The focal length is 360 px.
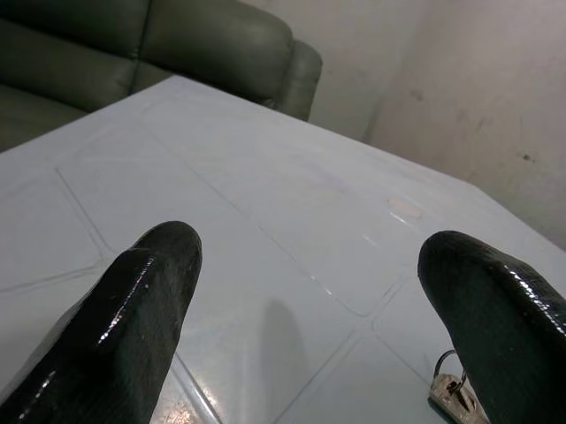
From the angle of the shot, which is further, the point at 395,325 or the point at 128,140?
the point at 128,140

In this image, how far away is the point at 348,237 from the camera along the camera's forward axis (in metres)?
0.32

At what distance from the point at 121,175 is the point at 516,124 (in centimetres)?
101.4

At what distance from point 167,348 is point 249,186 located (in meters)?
0.27

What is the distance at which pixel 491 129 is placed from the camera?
100.9 cm

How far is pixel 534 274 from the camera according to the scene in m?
0.07

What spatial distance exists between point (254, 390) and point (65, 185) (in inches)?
6.86

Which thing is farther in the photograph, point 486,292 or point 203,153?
point 203,153

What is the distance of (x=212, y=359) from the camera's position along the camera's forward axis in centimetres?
15.0

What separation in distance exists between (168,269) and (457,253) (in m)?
0.07

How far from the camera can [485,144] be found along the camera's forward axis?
1.01m

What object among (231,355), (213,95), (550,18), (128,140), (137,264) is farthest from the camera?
(550,18)

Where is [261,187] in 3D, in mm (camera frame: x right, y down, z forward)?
(-26, -21, 348)

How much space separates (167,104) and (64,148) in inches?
9.83

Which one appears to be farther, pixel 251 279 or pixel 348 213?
pixel 348 213

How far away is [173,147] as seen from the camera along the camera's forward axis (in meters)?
0.36

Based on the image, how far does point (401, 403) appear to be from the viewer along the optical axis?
0.554 ft

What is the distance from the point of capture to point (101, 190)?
23.5 centimetres

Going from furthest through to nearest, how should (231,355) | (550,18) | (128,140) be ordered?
(550,18) > (128,140) > (231,355)

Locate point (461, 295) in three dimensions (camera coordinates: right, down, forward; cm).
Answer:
(4.0, 2.0, 8.3)

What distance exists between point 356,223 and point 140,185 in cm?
20.6

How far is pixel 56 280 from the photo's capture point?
0.16 meters

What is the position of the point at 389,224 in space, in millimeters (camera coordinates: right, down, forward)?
(111, 16, 394)
